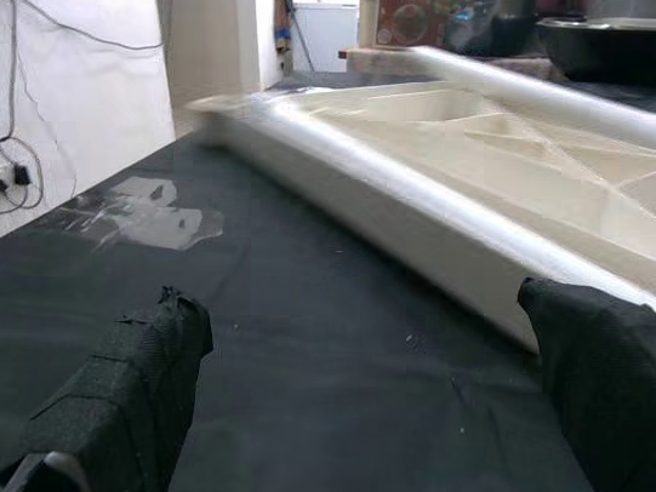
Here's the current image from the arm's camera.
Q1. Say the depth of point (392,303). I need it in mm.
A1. I'd estimate 223 millimetres.

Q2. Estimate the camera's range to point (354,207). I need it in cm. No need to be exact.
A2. The camera is 27 centimetres from point (354,207).

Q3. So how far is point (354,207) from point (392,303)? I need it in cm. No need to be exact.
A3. Roughly 7 centimetres.

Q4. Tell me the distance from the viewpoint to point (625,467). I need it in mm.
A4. It's about 70 millimetres away.

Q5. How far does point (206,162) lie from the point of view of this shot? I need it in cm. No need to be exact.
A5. Its depth is about 39 centimetres.

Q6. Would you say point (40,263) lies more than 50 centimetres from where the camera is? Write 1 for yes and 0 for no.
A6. 0

